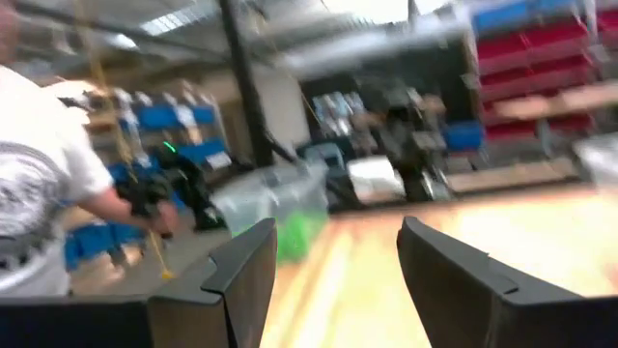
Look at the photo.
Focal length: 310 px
Prompt: Give me the range from the camera to the spot at (256, 139). In centimeters, please.
Response: 81.8 centimetres

Prompt: dist the spot at (256, 139) to the spot at (280, 186), in centimeters?
Response: 13.7 centimetres

Prompt: distance camera the spot at (476, 25)
In centimeters, please.
Response: 366.7 centimetres

Prompt: how far is it the spot at (530, 98) to the spot at (574, 217)
In centimeters, please.
Response: 376.4 centimetres

Prompt: The spot at (544, 248): how much farther than the spot at (408, 264), in centimeters?
Response: 37.6 centimetres

